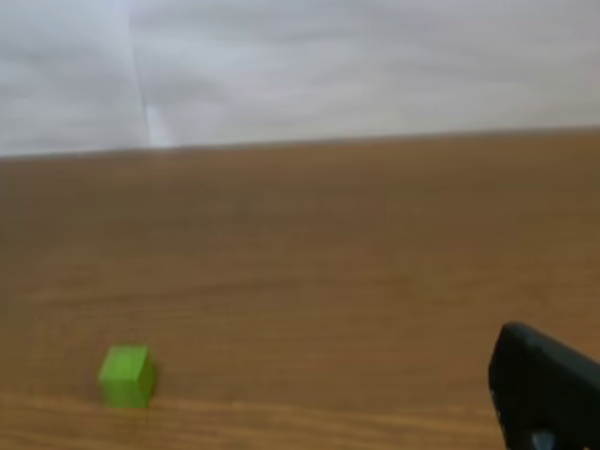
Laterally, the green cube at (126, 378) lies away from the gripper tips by 6.8 centimetres to the left.
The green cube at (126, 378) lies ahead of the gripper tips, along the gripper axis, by 16.0 centimetres.
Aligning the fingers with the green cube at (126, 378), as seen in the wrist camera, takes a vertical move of 18.8 centimetres down.
